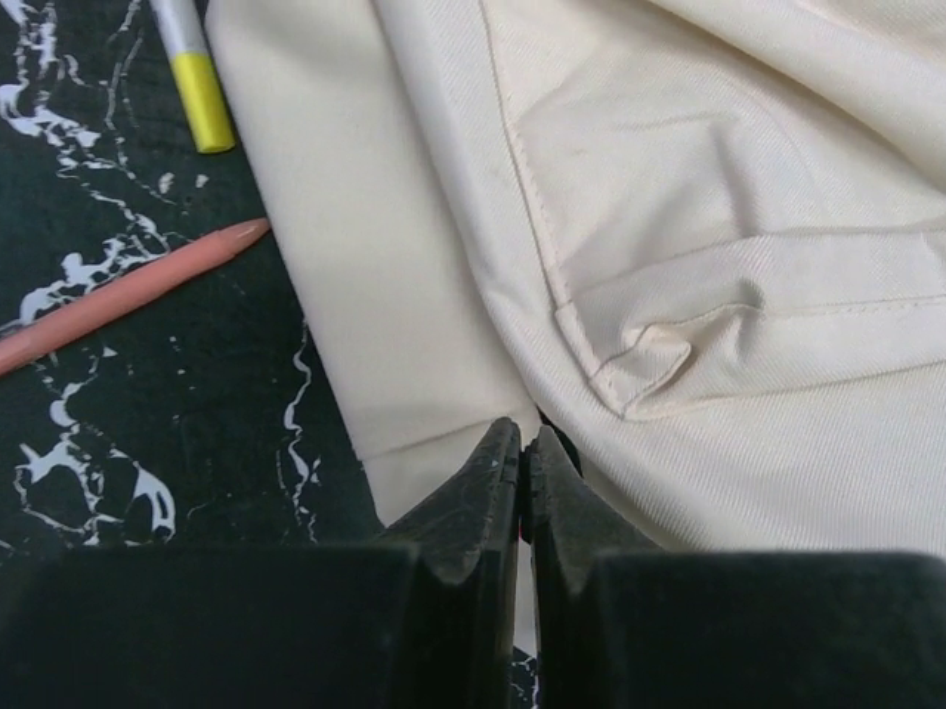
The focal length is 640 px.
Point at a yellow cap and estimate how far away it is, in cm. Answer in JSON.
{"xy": [191, 65], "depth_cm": 21.3}
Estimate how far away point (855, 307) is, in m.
0.18
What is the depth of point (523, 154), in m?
0.18
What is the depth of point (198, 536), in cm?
24.9
